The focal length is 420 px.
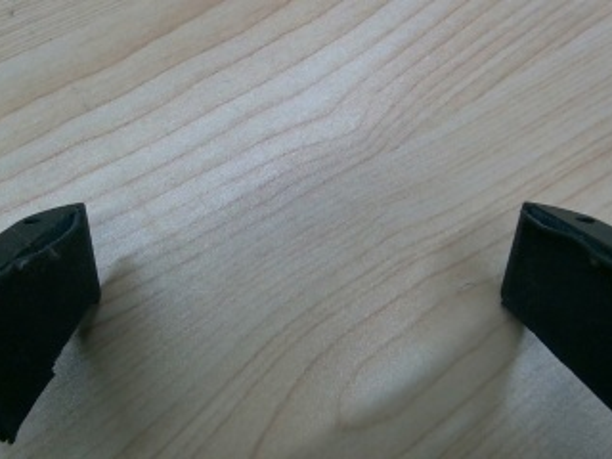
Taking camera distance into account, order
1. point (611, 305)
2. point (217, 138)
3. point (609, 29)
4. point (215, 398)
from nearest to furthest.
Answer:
point (611, 305) → point (215, 398) → point (217, 138) → point (609, 29)

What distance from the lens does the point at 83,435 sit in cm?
8.3

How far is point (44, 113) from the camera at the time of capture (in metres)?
0.110

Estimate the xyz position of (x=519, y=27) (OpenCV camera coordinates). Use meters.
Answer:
(0.066, -0.063, 0.135)

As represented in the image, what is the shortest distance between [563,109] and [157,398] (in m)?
0.131

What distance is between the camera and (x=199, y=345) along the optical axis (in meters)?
0.092

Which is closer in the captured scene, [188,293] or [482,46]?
[188,293]

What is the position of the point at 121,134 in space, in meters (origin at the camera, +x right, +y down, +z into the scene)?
(-0.051, -0.026, 0.110)

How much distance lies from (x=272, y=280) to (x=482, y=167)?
64 millimetres

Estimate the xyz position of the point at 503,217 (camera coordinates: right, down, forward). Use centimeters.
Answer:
(5.0, -0.3, 11.0)

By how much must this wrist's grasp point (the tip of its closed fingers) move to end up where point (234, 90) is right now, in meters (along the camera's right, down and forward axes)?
(-0.021, -0.042, 0.006)

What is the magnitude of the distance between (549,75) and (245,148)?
3.65 inches

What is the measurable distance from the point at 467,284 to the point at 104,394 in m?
0.087

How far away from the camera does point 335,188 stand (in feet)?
0.358

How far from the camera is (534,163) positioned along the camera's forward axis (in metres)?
0.116

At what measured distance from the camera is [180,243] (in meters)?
0.100

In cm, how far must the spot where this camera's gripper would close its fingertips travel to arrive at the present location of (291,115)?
3.5

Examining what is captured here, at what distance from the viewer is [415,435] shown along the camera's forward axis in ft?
0.294

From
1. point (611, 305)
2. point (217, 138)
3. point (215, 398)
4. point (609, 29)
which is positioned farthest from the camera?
point (609, 29)

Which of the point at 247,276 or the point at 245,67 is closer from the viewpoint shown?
the point at 247,276

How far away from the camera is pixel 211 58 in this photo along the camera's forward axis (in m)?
0.122

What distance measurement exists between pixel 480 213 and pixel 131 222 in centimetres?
8.9

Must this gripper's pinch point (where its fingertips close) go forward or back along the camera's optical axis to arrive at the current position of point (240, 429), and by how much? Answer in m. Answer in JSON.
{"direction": "back", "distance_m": 0.025}

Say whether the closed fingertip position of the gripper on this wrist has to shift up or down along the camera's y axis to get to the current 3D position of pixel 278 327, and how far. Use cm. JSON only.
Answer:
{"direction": "down", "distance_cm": 2.1}

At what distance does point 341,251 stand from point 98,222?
0.201 feet

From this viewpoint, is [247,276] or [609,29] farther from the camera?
[609,29]

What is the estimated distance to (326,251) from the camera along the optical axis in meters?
0.103
